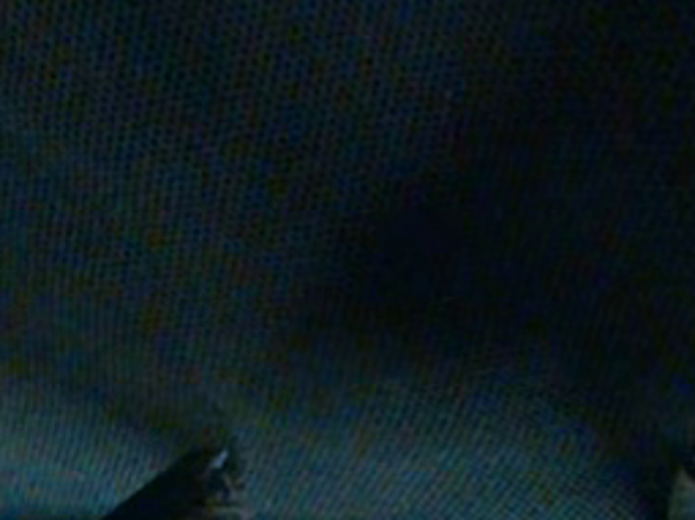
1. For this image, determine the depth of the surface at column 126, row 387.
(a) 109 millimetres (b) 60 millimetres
a
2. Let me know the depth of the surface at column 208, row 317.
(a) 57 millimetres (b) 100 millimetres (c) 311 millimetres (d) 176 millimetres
b
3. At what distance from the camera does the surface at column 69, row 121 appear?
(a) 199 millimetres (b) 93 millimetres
b
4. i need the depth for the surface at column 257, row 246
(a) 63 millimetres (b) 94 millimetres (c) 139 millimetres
b
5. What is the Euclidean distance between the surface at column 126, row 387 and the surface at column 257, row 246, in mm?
27 millimetres.
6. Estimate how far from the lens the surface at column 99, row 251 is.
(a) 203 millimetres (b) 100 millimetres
b
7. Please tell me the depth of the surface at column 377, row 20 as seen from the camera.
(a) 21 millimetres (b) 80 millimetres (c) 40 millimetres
b
